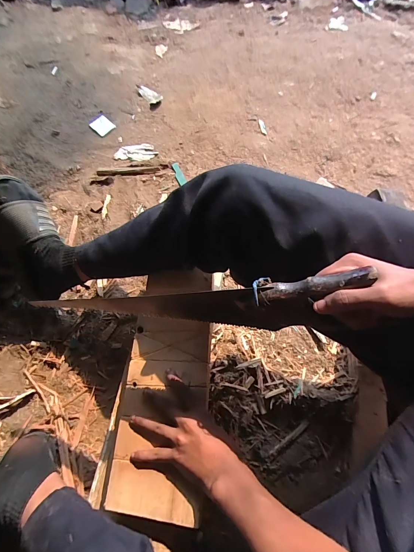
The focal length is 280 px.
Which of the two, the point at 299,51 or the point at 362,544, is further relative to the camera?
the point at 299,51

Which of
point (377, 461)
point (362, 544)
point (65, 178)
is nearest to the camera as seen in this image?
point (362, 544)

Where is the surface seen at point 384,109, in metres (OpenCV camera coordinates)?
(0.538, -0.505, 0.861)

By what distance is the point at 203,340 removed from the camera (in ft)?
1.494

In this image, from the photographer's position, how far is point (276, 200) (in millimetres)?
331

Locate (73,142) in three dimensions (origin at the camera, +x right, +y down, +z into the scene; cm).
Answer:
(-43.0, -43.2, 89.9)

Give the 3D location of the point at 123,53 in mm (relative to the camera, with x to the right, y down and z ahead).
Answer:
(-319, -843, 1054)

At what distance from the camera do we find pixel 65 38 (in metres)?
1.106

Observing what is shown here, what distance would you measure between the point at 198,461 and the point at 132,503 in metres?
0.112

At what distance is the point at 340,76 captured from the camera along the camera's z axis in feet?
3.081

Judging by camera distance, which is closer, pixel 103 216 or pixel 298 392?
pixel 298 392

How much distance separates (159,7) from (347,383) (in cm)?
160.2

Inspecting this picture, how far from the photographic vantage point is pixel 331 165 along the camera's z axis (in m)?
0.792

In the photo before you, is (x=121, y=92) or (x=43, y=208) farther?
(x=121, y=92)

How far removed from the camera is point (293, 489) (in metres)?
0.486

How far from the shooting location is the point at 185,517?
1.171ft

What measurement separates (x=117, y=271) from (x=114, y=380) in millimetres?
227

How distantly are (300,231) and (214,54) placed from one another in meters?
1.035

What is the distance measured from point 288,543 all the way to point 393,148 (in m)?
0.925

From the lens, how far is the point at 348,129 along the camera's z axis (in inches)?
32.72

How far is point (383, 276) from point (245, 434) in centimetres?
40.2

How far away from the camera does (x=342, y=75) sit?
94.2cm

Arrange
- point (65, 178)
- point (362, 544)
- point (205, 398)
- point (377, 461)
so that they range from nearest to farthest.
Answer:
1. point (362, 544)
2. point (377, 461)
3. point (205, 398)
4. point (65, 178)
